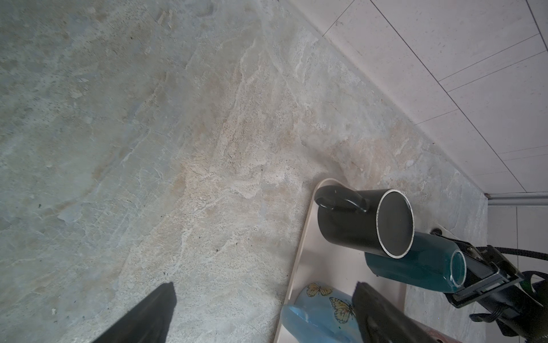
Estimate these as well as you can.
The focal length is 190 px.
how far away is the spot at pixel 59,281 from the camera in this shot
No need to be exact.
Its depth is about 17 centimeters.
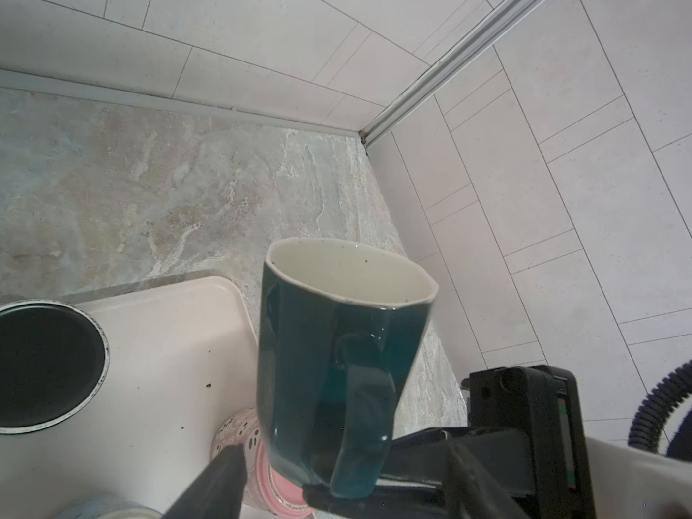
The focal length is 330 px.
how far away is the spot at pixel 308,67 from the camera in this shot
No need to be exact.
Its depth is about 56 centimeters.
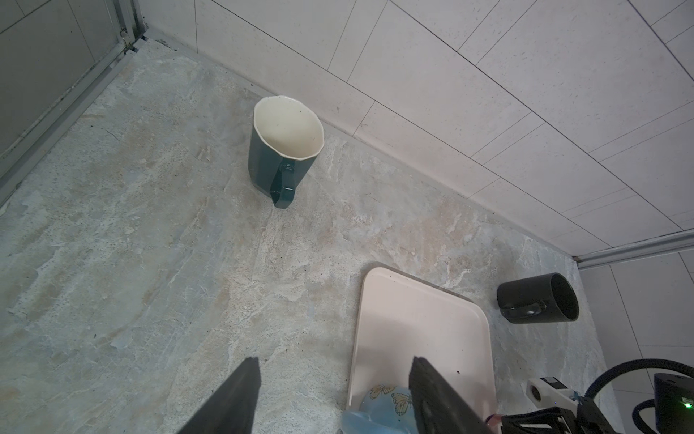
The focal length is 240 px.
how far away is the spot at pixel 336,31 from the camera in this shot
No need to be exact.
Its depth is about 36 centimeters.
